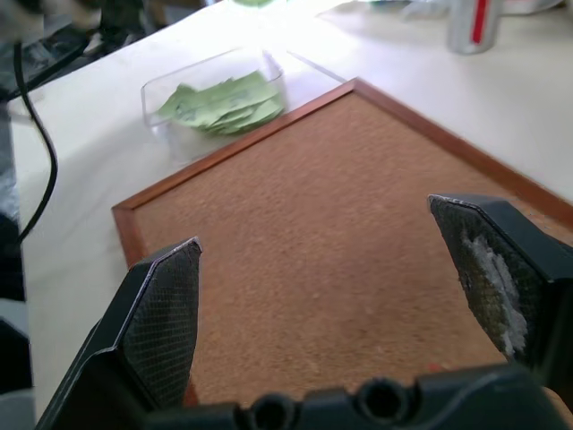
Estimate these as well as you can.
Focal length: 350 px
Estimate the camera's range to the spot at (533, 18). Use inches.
Approx. 15.3 in
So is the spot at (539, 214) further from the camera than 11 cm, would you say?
Yes
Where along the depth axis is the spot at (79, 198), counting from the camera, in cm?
Approx. 34.3 cm
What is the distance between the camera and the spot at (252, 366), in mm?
Approx. 214 mm
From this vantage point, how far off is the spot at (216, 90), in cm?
Approx. 38.7 cm
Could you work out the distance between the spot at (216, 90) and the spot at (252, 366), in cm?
Approx. 29.2 cm
